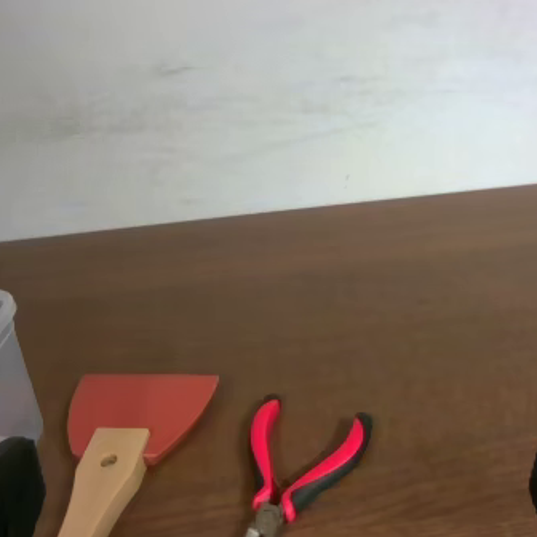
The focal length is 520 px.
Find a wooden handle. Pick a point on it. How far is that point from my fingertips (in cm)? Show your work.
Where the fingertips would meet: pixel (286, 463), depth ≈ 9.5 cm
Wooden handle: pixel (125, 446), depth ≈ 30.7 cm
Ahead = object depth - fingertip depth = 30.7 - 9.5 = 21.2 cm
Right of the fingertips ≈ -9.8 cm
Down from the fingertips ≈ 6.5 cm
Straight-line distance = sqrt(ahead^2 + right^2 + down^2) = sqrt(21.2^2 + (-9.8)^2 + 6.5^2) = 24.2 cm
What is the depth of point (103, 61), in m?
0.541
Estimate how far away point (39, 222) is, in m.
0.615
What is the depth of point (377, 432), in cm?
32.5
